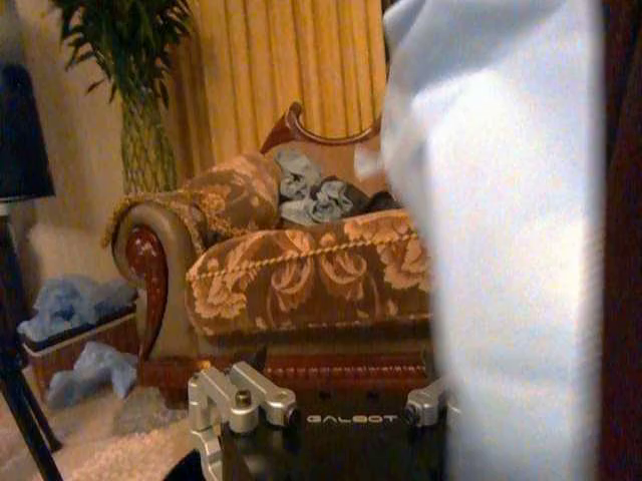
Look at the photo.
Question: is point 150,137 more distant from the lens than point 213,289
Answer: Yes

Question: Quick one: depth of point 339,20, in m? Round it.
Answer: 2.3

Question: i need the depth for point 261,196
I need it in m. Round it.
Answer: 1.3

Question: depth from camera for point 222,19
I need it in m. Round it.
Answer: 2.5

Question: What is the direct line distance between point 303,315 and point 213,289, in m? Round it.
Answer: 0.3

Question: Point 303,315 is how far from the camera, in m? Round it.
Answer: 0.9

Question: how far away is point 174,30 from the camera in this shot
I need it in m. Round it.
Answer: 2.1

Question: What's the 3D distance point 174,30 to point 222,19, in m? Round it.
Answer: 0.5

